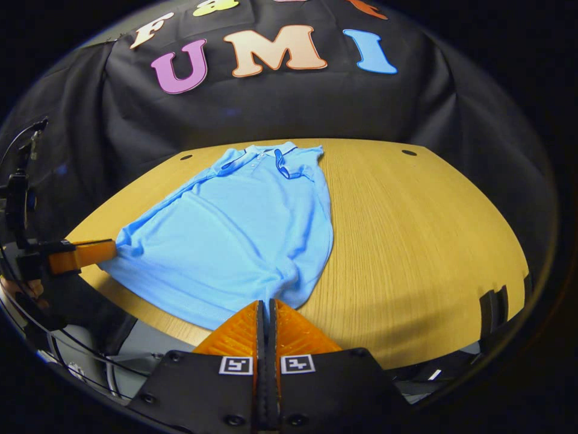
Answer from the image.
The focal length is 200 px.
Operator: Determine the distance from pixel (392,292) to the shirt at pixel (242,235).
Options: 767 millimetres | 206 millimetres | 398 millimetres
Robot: 206 millimetres
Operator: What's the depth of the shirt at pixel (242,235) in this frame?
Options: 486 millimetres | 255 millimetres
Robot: 255 millimetres
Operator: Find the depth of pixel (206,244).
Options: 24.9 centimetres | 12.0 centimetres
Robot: 24.9 centimetres
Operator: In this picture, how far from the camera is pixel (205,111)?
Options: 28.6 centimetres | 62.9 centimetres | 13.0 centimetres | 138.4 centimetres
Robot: 62.9 centimetres
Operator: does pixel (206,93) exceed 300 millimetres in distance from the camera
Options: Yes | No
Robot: Yes
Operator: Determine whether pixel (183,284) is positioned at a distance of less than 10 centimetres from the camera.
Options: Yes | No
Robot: No
